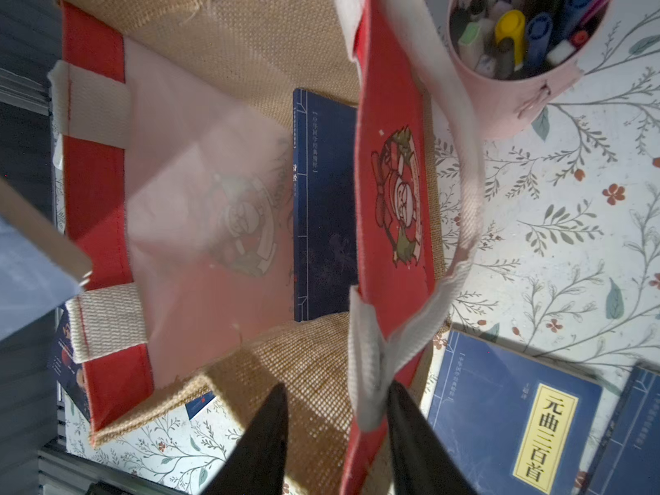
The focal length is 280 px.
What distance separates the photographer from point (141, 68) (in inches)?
7.29

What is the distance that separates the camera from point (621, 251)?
9.58 inches

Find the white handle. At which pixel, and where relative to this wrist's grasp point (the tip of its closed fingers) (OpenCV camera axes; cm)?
(370, 377), offset (0.7, -1.2, -1.0)

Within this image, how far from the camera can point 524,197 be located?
273 mm

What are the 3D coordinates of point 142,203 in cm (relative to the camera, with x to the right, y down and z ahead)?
(-12.9, -2.9, 19.8)

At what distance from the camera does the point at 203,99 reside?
0.22 m

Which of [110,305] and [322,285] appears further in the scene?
[322,285]

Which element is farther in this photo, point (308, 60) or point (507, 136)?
point (507, 136)

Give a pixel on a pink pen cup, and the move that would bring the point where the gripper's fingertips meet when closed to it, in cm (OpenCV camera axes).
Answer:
[515,85], offset (11.6, -14.7, 7.7)

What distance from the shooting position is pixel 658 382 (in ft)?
0.75

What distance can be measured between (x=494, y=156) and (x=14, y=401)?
3.138 ft

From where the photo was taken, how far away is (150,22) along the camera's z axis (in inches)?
6.58

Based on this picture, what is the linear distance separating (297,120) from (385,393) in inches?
7.91

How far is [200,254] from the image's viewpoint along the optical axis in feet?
0.75

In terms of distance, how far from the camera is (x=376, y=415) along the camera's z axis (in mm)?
87

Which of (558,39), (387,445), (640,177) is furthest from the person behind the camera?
(640,177)

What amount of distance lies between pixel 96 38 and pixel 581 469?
498 mm

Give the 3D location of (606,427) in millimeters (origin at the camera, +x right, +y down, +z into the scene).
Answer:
(259, 156, 249)

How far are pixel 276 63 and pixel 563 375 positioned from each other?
35.7 centimetres
